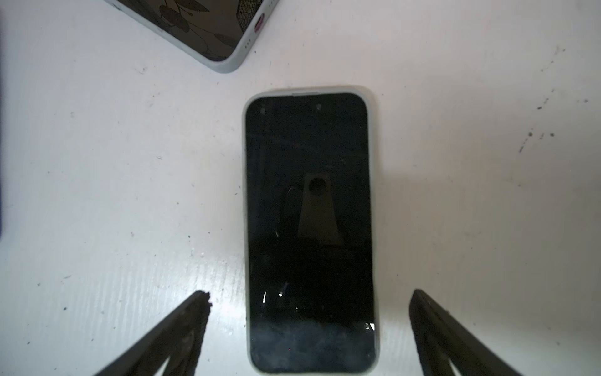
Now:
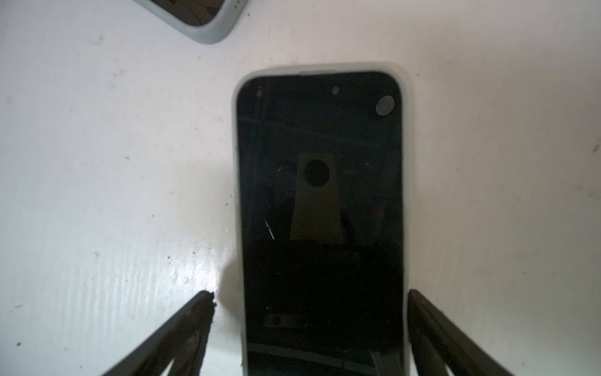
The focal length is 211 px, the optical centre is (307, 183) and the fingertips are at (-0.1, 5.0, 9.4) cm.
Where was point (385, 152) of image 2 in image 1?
[356, 156]
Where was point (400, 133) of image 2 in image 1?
[366, 141]
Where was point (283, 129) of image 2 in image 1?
[280, 139]
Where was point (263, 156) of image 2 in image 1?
[266, 161]
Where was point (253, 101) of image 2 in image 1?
[258, 115]
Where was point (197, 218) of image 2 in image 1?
[212, 205]
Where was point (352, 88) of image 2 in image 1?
[331, 105]
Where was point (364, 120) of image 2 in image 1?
[340, 129]
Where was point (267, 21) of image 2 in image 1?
[269, 56]
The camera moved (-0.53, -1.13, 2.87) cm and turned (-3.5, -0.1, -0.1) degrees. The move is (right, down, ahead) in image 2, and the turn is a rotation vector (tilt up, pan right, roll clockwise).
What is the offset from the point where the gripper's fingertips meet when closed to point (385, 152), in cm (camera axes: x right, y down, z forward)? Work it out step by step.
Match in image 1: (356, 156)
Lens distortion: small
Corrected for the turn = (356, 156) rotated by (3.5, 0.1, 0.1) degrees = (357, 143)
Shift in x = 357 - 385 = -28 px
Pixels from centre = 357 - 307 = 50 px
Depth = (focal length × move right - pixels from centre × move ahead) / shift = (211 × (-0.53) - 50 × 2.87) / (-28) = (-111.83 - 143.5) / (-28) = -255.33 / (-28) = 9.1 cm
Right of the camera = (x - centre x) × depth / focal length = (385 - 307) × 9.1 / 211 = 3.4 cm
Down from the camera = (y - centre y) × depth / focal length = (152 - 183) × 9.1 / 211 = -1.3 cm
From the fingertips = (right, down, depth) - fingertips = (3.4, -1.3, 9.1) - (-0.1, 5.0, 9.4) = (3.5, -6.3, -0.3) cm
Between the fingers? no
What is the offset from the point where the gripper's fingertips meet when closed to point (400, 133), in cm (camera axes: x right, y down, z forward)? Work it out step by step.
Match in image 1: (366, 141)
Lens distortion: small
Corrected for the turn = (366, 141) rotated by (3.5, 0.1, 0.1) degrees = (367, 127)
Shift in x = 367 - 400 = -33 px
Pixels from centre = 367 - 307 = 60 px
Depth = (focal length × move right - pixels from centre × move ahead) / shift = (211 × (-0.53) - 60 × 2.87) / (-33) = (-111.83 - 172.2) / (-33) = -284.03 / (-33) = 8.6 cm
Right of the camera = (x - centre x) × depth / focal length = (400 - 307) × 8.6 / 211 = 3.8 cm
Down from the camera = (y - centre y) × depth / focal length = (133 - 183) × 8.6 / 211 = -2.0 cm
From the fingertips = (right, down, depth) - fingertips = (3.8, -2.0, 8.6) - (-0.1, 5.0, 9.4) = (3.9, -7.0, -0.8) cm
Between the fingers? no
